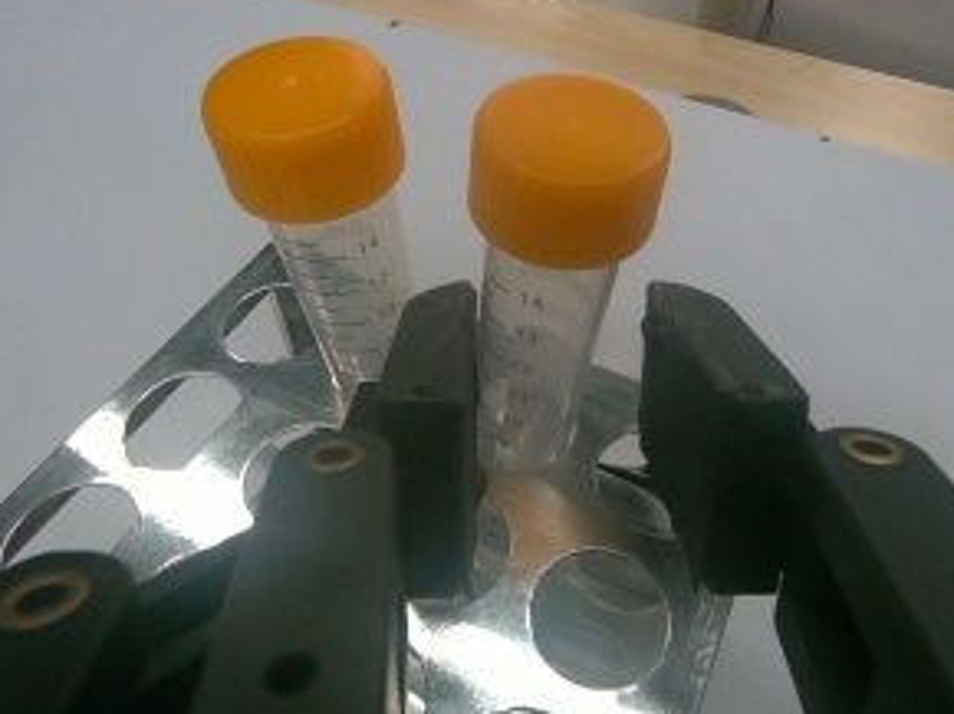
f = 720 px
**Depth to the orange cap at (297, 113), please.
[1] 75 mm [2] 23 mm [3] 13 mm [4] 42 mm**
1

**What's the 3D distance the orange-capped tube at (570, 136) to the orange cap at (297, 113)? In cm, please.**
2.9 cm

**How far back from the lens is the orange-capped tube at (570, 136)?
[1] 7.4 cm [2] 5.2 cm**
1

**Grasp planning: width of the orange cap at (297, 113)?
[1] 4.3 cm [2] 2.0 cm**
2

